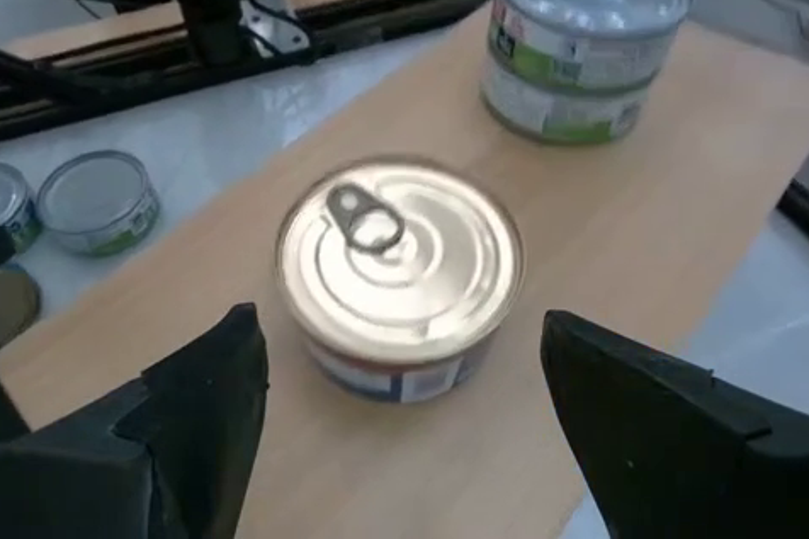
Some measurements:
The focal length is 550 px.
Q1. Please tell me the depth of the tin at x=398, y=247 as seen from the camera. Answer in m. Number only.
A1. 0.19

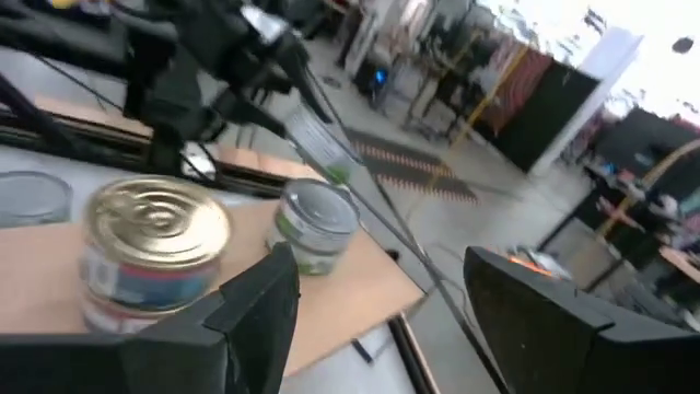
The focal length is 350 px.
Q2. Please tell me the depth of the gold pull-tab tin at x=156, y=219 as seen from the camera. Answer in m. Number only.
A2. 0.22

